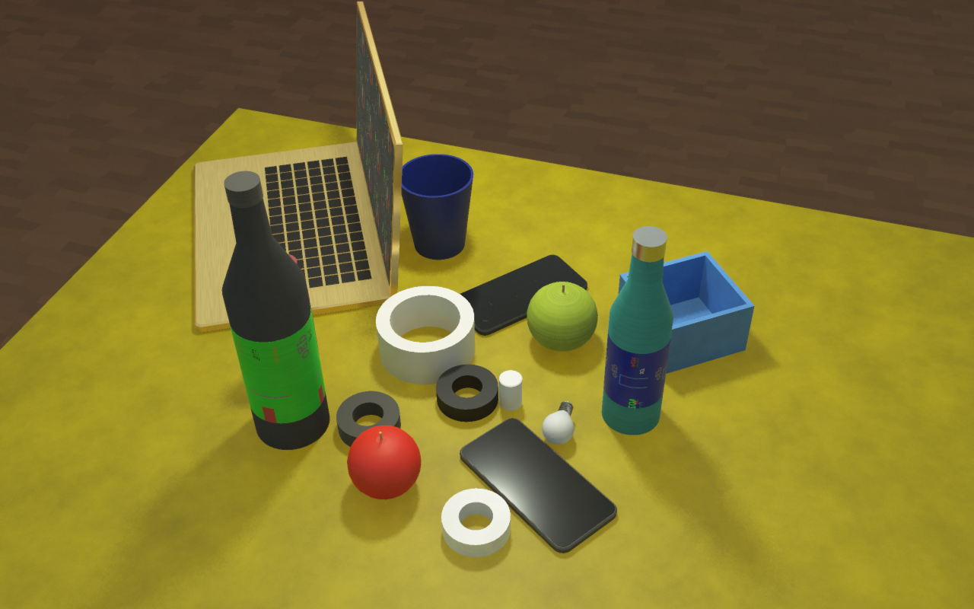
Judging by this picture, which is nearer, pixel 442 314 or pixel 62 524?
pixel 62 524

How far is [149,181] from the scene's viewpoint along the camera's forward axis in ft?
9.090

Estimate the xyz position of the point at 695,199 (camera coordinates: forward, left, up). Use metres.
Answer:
(1.350, -0.270, 0.137)

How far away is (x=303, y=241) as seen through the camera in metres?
1.279

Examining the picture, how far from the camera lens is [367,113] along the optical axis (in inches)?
50.71

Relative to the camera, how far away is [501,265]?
1257 millimetres

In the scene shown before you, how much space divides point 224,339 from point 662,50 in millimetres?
2400

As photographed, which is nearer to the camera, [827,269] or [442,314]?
[442,314]

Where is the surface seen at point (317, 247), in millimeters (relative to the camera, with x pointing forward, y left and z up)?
(1270, 207, 70)

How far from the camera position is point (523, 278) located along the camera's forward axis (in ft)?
4.016

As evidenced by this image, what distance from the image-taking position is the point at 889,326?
116.5 cm

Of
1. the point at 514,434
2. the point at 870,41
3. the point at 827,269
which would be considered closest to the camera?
the point at 514,434

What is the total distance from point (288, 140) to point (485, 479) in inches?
26.68

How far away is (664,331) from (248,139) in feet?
2.500

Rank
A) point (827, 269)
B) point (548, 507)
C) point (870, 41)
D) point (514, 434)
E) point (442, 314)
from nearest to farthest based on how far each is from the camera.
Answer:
point (548, 507)
point (514, 434)
point (442, 314)
point (827, 269)
point (870, 41)

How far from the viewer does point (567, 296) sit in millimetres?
1105

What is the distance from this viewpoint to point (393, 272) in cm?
117.7

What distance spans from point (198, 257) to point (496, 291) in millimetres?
366

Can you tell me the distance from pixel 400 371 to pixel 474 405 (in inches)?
3.82

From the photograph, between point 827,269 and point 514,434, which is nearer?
point 514,434

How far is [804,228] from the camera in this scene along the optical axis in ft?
4.263

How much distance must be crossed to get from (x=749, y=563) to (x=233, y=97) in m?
2.514

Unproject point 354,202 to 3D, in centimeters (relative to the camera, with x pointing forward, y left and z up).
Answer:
(133.6, 17.0, 13.0)
